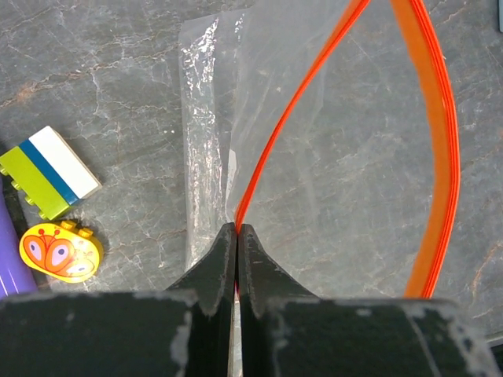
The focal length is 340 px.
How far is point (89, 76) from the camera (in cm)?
31.9
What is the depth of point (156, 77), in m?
0.336
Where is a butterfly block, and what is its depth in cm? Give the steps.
Pixel: (60, 247)
Endpoints: (24, 233), (98, 264)
Apparent span = √((98 − 24)² + (264 − 233)²) = 80 px
Real span ≈ 6.3 cm
Distance = focal length × real span / apparent span = 340 × 6.3 / 80 = 26.8 cm
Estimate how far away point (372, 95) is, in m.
0.405
